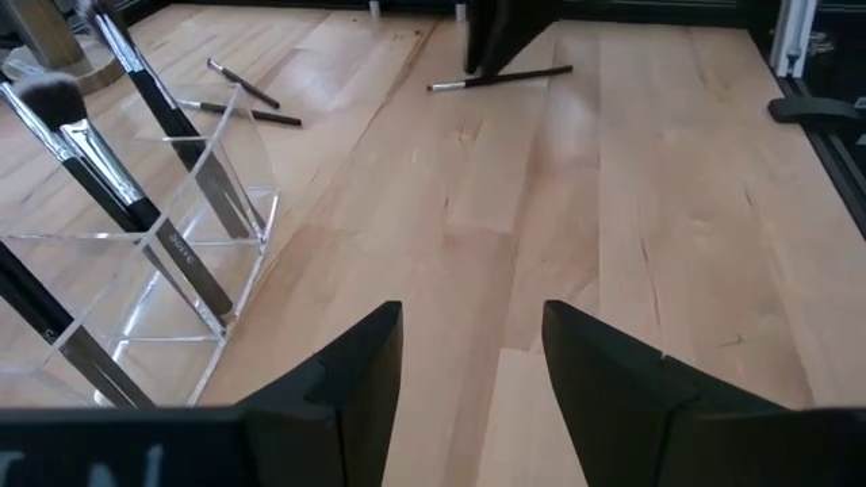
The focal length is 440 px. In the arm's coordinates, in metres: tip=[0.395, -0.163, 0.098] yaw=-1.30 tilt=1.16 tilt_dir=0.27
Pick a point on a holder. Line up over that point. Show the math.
Holder: pixel (167, 311)
Going straight down, the gripper lands at: (462, 472)
Offset right in the picture ≈ -0.161 m
Offset up in the picture ≈ 0.083 m
Picture right, in the arm's axes = (cos(yaw), sin(yaw)) = (cos(-1.30), sin(-1.30)) = (0.267, -0.964)
Picture up, in the arm's axes = (-sin(yaw), cos(yaw)) = (0.964, 0.267)
Move = offset right * picture right + offset up * picture up = -0.161 * (0.267, -0.964) + 0.083 * (0.964, 0.267) = (0.037, 0.177) m
New position = tip + move = (0.395, -0.163) + (0.037, 0.177) = (0.432, 0.014) m
Distance to move = sqrt(0.037^2 + 0.177^2) = 0.181 m
Already lined up (within 0.02 m)? 0.181 >= 0.02, so no
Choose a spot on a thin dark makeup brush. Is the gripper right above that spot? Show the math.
Thin dark makeup brush: pixel (71, 160)
Going straight down, the gripper lands at: (462, 472)
Offset right in the picture ≈ -0.183 m
Offset up in the picture ≈ 0.109 m
Picture right, in the arm's axes = (cos(yaw), sin(yaw)) = (cos(-1.30), sin(-1.30)) = (0.267, -0.964)
Picture up, in the arm's axes = (-sin(yaw), cos(yaw)) = (0.964, 0.267)
Move = offset right * picture right + offset up * picture up = -0.183 * (0.267, -0.964) + 0.109 * (0.964, 0.267) = (0.056, 0.206) m
New position = tip + move = (0.395, -0.163) + (0.056, 0.206) = (0.451, 0.043) m
Distance to move = sqrt(0.056^2 + 0.206^2) = 0.213 m
Lined up (within 0.02 m)? 0.213 >= 0.02, so no
